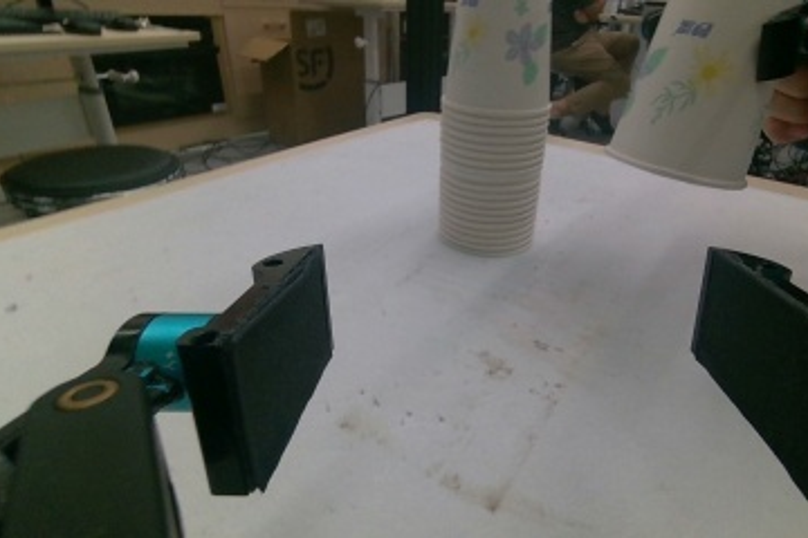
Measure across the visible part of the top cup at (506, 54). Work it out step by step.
Actual size ≈ 6.0 cm
Endpoints: (450, 54), (548, 54)
Size in the image = 548 - 450 = 98 px
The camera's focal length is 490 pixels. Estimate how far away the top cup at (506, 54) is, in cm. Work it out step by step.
Distance from the camera = focal length * actual size / size in the image = 490 * 6.0 / 98 = 30.0 cm
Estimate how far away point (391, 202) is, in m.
0.427
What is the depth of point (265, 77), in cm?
258.6
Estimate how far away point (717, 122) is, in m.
0.206
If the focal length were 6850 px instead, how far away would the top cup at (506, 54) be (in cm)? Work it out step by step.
Distance from the camera = focal length * actual size / size in the image = 6850 * 6.0 / 98 = 419.4 cm
